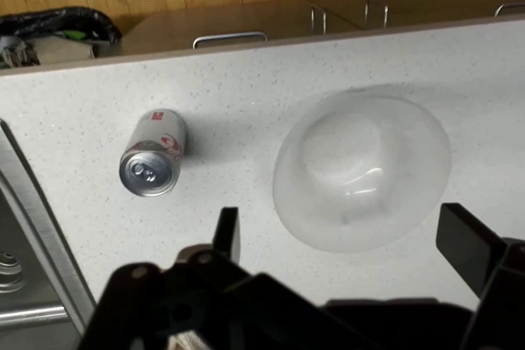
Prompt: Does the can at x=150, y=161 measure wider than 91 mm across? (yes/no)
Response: no

